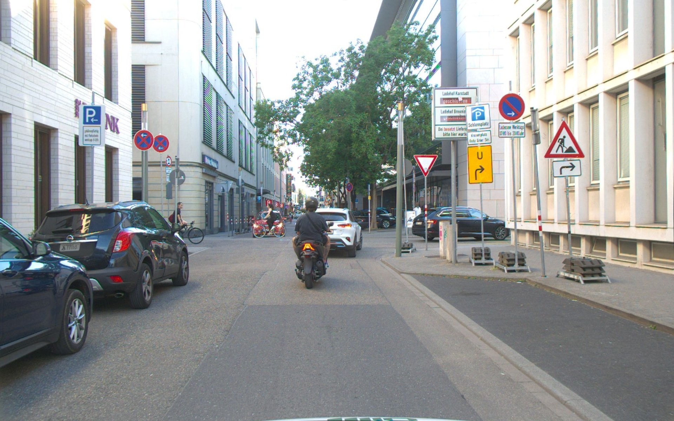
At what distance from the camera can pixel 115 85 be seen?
20.3m

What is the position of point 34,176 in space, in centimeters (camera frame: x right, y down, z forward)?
(-766, -71, 1411)

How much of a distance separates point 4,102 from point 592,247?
47.7ft

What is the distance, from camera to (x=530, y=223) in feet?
58.9

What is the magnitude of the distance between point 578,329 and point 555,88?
416 inches

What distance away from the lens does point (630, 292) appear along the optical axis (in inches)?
356

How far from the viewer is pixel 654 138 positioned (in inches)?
475

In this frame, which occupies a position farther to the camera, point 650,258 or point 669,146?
point 650,258

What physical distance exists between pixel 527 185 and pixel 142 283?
1361 centimetres

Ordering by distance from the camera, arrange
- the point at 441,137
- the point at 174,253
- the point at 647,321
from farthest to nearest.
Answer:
the point at 441,137 → the point at 174,253 → the point at 647,321

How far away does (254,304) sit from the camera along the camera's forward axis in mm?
9256

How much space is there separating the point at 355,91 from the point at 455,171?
35.3ft

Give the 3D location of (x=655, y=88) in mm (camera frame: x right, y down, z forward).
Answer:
(6658, -2402, 12072)

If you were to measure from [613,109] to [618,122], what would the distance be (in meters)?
0.30

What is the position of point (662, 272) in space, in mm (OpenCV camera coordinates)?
(6412, 1241, 11342)

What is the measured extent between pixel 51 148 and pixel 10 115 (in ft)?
8.05

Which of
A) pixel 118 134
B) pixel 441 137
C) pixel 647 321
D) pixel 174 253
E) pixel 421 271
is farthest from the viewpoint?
pixel 118 134

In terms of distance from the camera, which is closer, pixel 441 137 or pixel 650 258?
pixel 650 258

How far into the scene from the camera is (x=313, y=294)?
10158 millimetres

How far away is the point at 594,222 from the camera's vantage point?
13895mm

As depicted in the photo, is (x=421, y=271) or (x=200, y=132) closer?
(x=421, y=271)

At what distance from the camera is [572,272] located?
10.9 m

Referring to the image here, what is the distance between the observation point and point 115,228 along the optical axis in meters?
8.48
